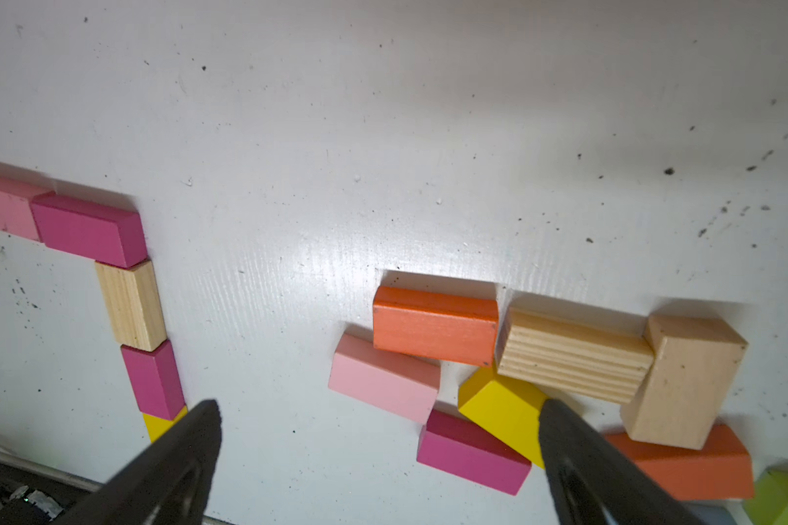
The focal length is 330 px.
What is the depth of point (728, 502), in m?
0.180
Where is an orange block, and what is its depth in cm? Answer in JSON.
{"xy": [710, 474], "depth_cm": 16.0}
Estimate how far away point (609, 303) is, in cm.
15.4
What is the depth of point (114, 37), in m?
0.155
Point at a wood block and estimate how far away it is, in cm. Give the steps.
Position in the image: (670, 412)
Opposite edges: (663, 444), (702, 318)
Apparent span = √((702 − 663)² + (444 − 318)²) = 132 px
Actual span ≈ 6.0 cm
Distance = focal length × actual span ÷ apparent span = 330 × 6.0 ÷ 132 = 15.0 cm
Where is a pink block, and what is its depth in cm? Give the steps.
Position in the image: (389, 379)
Opposite edges: (333, 360), (435, 397)
Apparent span = √((435 − 333)² + (397 − 360)²) = 109 px
Actual span ≈ 5.8 cm
Distance = focal length × actual span ÷ apparent span = 330 × 5.8 ÷ 109 = 17.6 cm
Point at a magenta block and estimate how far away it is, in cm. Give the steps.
Position in the image: (91, 230)
Opposite edges: (34, 218), (145, 243)
Apparent span = √((145 − 34)² + (243 − 218)²) = 114 px
Actual span ≈ 6.4 cm
Distance = focal length × actual span ÷ apparent span = 330 × 6.4 ÷ 114 = 18.5 cm
